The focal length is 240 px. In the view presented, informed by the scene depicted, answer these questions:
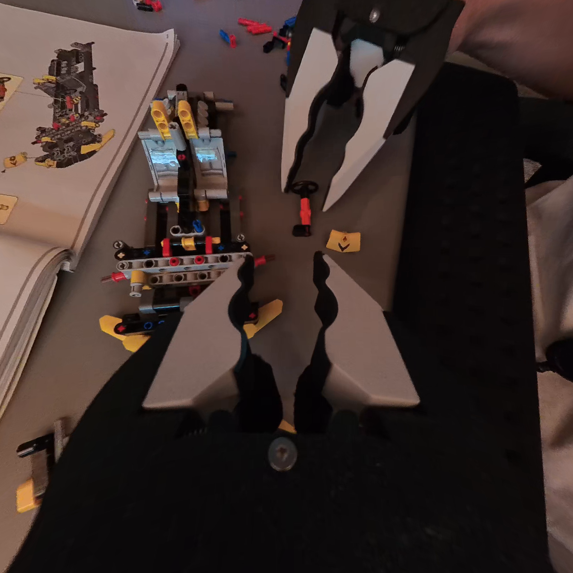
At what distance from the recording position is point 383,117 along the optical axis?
162 millimetres

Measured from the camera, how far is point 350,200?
219 mm

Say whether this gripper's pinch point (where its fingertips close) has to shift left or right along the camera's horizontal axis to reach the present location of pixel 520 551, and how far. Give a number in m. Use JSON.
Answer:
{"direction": "right", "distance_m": 0.040}

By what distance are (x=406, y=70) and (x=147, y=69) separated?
0.250m

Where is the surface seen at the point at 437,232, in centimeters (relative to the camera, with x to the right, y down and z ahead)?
(12.1, -4.3, 19.2)

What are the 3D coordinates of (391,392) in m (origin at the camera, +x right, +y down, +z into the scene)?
(0.029, 0.029, 0.066)

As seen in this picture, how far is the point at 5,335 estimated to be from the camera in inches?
5.85

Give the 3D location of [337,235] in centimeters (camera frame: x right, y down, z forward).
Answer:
(4.1, -4.1, 19.4)

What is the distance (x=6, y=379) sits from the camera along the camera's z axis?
0.487 ft

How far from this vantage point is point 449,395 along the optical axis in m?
0.065

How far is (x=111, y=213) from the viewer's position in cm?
19.6

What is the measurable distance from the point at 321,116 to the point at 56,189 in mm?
247

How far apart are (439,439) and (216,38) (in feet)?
1.305

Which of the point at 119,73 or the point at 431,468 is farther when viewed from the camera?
the point at 119,73

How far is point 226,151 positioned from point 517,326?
269mm

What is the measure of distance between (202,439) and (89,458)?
0.082 ft

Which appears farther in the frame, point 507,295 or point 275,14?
point 275,14

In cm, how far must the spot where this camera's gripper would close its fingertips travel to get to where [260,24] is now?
31.1

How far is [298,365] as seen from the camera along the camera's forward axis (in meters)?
0.172

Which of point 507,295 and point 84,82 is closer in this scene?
point 507,295

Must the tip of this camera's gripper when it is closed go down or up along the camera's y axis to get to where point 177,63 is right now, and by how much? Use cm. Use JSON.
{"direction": "up", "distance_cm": 22.1}

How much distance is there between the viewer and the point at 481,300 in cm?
17.6

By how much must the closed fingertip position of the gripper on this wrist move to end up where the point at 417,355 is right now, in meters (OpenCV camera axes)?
(0.042, 0.036, -0.076)

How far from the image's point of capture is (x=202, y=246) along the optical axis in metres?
0.174

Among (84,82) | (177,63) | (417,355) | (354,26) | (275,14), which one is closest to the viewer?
(417,355)

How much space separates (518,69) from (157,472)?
1.297ft

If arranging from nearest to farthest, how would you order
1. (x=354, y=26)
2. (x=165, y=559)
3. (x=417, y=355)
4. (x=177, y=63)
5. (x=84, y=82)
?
(x=165, y=559) → (x=417, y=355) → (x=354, y=26) → (x=84, y=82) → (x=177, y=63)
